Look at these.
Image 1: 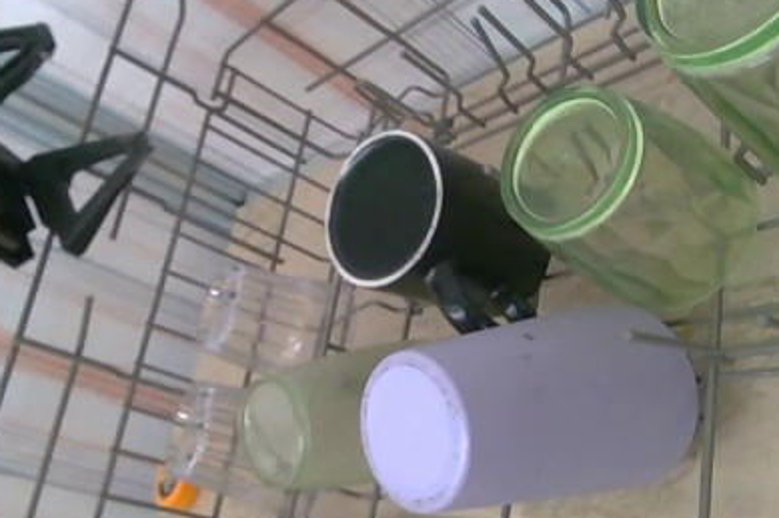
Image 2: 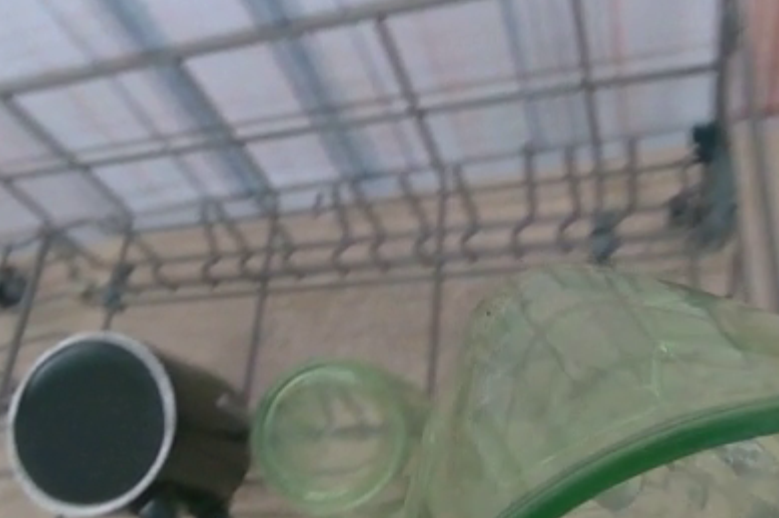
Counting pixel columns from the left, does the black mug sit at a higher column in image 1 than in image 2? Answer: yes
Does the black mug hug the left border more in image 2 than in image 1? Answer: yes
